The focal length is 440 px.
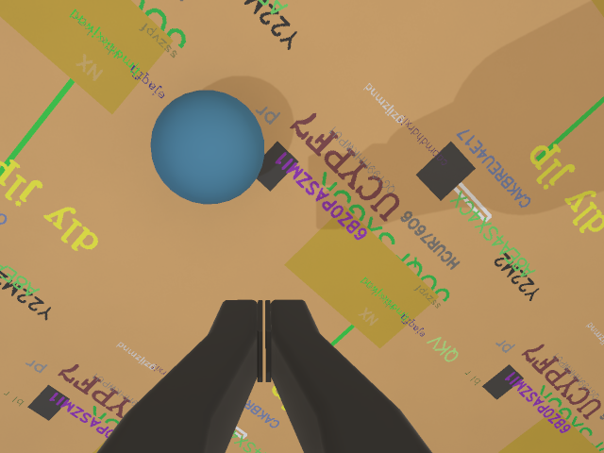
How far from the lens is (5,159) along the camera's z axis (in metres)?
0.17

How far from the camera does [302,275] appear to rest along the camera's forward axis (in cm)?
19.5

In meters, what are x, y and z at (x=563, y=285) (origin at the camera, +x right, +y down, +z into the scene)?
(0.120, 0.027, 0.208)

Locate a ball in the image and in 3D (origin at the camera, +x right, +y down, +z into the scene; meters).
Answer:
[207, 146], at (-0.030, -0.025, 0.135)

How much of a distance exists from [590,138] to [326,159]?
109mm

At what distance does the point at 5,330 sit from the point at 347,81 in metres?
0.18

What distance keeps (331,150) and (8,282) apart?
0.15 m

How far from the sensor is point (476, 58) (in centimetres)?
17.3

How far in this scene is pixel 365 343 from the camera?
8.20 inches

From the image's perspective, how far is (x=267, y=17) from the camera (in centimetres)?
16.2

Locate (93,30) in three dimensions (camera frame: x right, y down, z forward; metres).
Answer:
(-0.076, -0.072, 0.157)

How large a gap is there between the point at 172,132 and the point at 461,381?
0.589 feet

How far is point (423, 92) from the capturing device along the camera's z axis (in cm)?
17.6

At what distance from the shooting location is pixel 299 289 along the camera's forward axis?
19.7 cm

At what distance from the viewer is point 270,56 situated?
0.545ft
